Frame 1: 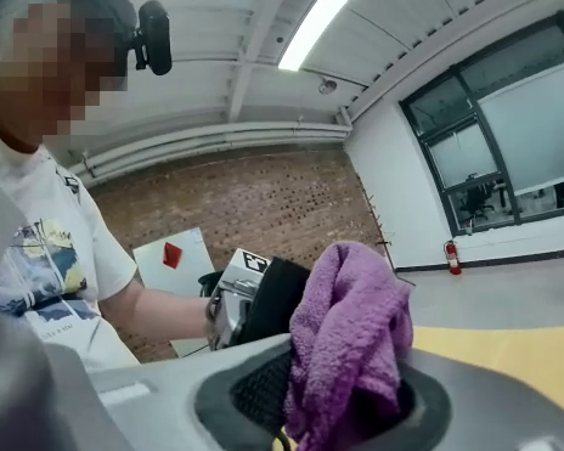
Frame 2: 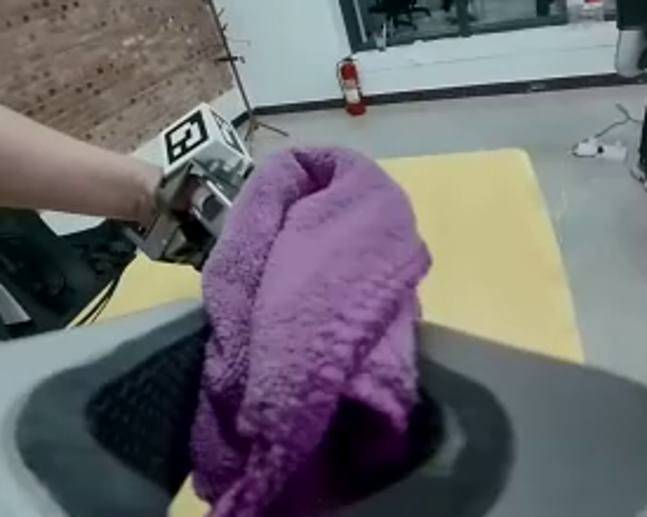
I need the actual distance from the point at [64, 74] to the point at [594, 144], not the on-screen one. Approx. 287cm.
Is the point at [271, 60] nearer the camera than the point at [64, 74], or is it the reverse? The point at [64, 74].
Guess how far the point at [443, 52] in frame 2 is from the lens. Approx. 217cm.
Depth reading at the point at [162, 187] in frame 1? Approx. 189cm.
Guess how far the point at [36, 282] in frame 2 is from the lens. Approx. 81cm.
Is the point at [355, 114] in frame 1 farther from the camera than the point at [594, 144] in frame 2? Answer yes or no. Yes.
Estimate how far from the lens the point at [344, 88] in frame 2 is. Approx. 243cm.
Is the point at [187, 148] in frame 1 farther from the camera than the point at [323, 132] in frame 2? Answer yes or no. No.
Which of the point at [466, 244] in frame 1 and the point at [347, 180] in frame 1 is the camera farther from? The point at [347, 180] in frame 1.
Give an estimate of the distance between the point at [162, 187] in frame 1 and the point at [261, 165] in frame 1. Approx. 115cm.
